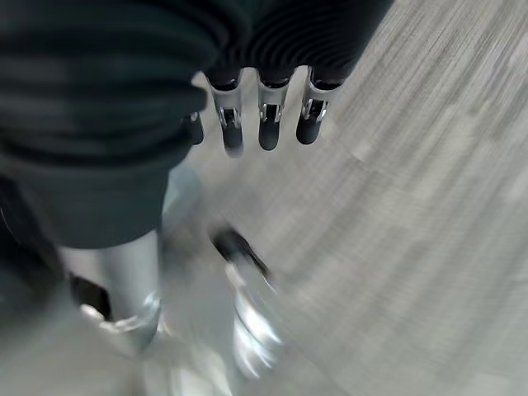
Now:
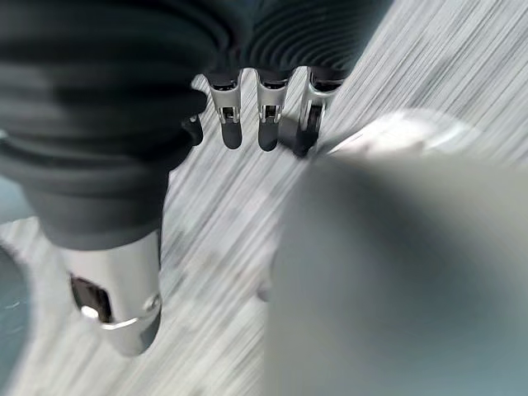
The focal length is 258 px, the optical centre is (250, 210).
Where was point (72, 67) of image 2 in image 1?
on the gripper
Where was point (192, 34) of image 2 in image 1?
on the gripper
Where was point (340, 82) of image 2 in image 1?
on the gripper
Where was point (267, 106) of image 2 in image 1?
on the gripper
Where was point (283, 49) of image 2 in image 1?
on the gripper
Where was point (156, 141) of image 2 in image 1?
on the gripper
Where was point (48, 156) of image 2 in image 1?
on the gripper
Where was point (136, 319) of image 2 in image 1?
on the gripper
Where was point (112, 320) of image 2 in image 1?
on the gripper
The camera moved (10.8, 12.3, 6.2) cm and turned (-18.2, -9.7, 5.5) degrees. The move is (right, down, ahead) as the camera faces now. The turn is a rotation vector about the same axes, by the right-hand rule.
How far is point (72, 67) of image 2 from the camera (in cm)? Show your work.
Same point in image 1: it moves with the camera, so can't triangulate
Estimated depth ≈ 4.2 cm
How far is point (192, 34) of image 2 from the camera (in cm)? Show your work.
Same point in image 1: it moves with the camera, so can't triangulate
Estimated depth ≈ 5.3 cm
